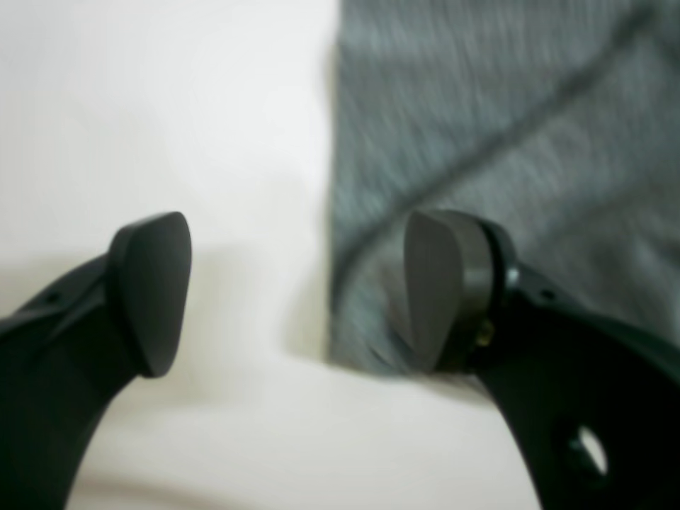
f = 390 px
The range from the camera to the surface at <19, 264> is 305 millimetres.
In camera coordinates, the surface at <380, 432> has a depth of 208 millimetres.
The scene depth at the surface at <379, 109> is 203 millimetres.
The surface at <99, 174> sits 270 millimetres from the camera.
